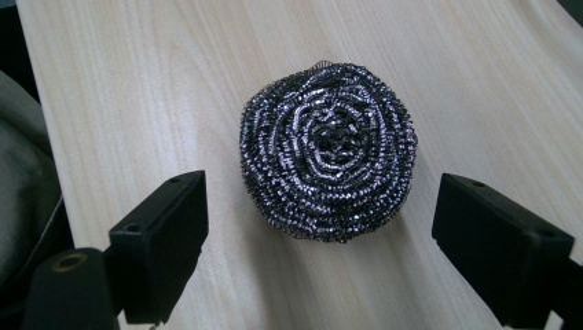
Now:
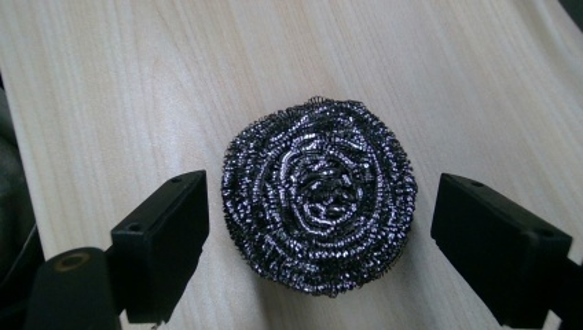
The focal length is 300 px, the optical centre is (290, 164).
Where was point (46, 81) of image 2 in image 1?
[72, 67]
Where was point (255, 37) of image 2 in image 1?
[263, 22]
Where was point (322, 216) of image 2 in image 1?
[332, 162]
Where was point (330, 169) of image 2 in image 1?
[338, 119]
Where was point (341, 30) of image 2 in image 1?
[343, 14]
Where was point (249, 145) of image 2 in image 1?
[264, 103]
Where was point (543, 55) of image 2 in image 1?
[530, 31]
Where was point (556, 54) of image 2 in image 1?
[541, 29]
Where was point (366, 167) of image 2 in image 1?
[370, 115]
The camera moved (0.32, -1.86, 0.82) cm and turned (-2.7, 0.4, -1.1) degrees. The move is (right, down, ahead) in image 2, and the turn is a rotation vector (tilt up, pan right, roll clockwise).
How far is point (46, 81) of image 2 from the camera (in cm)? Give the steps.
In image 1: (72, 67)
Lens distortion: small
Without the rotation = (72, 67) rotated by (2.7, -0.4, 1.1) degrees = (67, 46)
Disparity in y = 46 - 81 = -35 px
Pixels from centre = 46 - 164 = -118 px
Depth = (focal length * move down - pixels from centre * move ahead) / disparity = (300 * (-1.86) - (-118) * 0.82) / (-35) = (-558 - (-96.76)) / (-35) = -461.24 / (-35) = 13.2 cm
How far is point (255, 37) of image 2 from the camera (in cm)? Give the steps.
In image 1: (263, 22)
Lens distortion: small
Without the rotation = (263, 22) rotated by (2.7, -0.4, 1.1) degrees = (263, 4)
Disparity in y = 4 - 37 = -33 px
Pixels from centre = 4 - 164 = -160 px
Depth = (focal length * move down - pixels from centre * move ahead) / disparity = (300 * (-1.86) - (-160) * 0.82) / (-33) = (-558 - (-131.2)) / (-33) = -426.8 / (-33) = 12.9 cm
